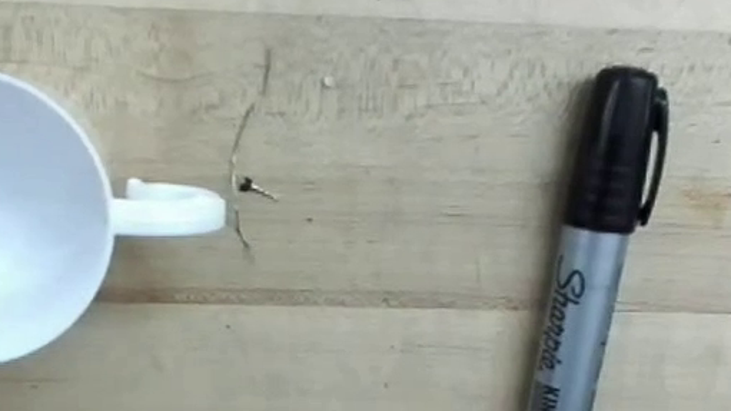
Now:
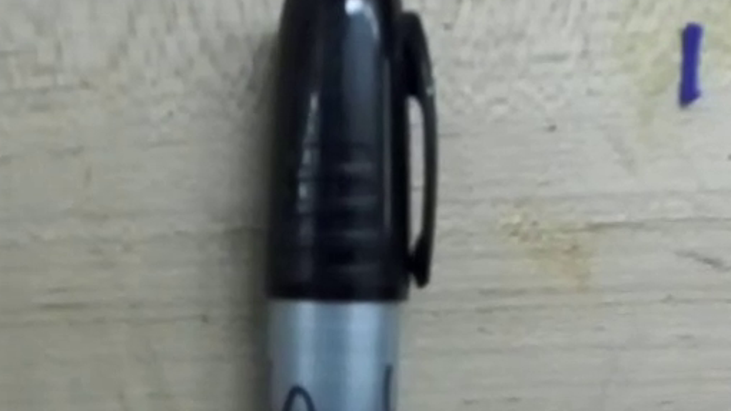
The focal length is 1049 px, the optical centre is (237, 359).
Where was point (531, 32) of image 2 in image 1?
[716, 89]
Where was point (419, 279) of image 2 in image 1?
[642, 223]
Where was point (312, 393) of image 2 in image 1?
[583, 274]
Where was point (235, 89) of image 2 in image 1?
[557, 110]
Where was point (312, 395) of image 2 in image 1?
[583, 275]
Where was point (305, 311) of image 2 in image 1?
[583, 234]
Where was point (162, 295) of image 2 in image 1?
[503, 213]
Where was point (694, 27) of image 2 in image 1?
out of view
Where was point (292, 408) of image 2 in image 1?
[572, 280]
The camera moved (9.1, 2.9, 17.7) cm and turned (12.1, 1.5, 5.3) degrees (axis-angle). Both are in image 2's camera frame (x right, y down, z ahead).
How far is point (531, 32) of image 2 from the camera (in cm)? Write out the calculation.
Match in image 1: (716, 89)
Lens distortion: small
Without the rotation = (716, 89) rotated by (-12.1, -1.5, -5.3) degrees = (652, 278)
Disparity in y = 278 - 32 = 246 px
Pixels from centre = 278 - 359 = -81 px
Depth = (focal length * move down - pixels from centre * move ahead) / disparity = (1049 * 2.9 - (-81) * 17.7) / 246 = (3042.1 - (-1433.7)) / 246 = 4475.8 / 246 = 18.2 cm
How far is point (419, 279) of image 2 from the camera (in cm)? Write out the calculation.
Match in image 1: (642, 223)
Lens distortion: small
Without the rotation = (642, 223) rotated by (-12.1, -1.5, -5.3) degrees = (604, 410)
Disparity in x = 604 - 419 = 185 px
Pixels from centre = 604 - 237 = 367 px
Depth = (focal length * move right - pixels from centre * move ahead) / disparity = (1049 * 9.1 - 367 * 17.7) / 185 = (9545.9 - 6495.9) / 185 = 3050 / 185 = 16.5 cm
